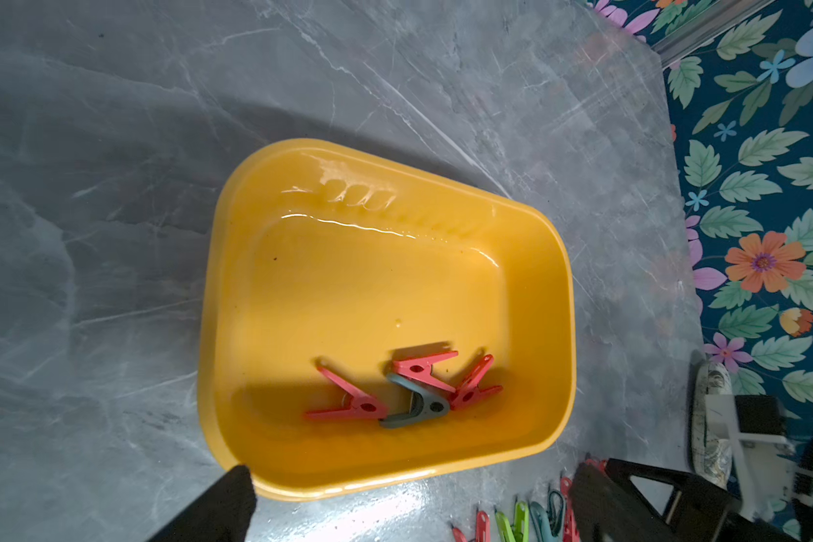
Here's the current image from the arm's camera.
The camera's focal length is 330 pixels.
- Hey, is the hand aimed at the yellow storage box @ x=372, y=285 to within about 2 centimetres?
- Nope.
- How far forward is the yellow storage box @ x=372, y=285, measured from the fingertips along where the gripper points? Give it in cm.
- About 15.6 centimetres.
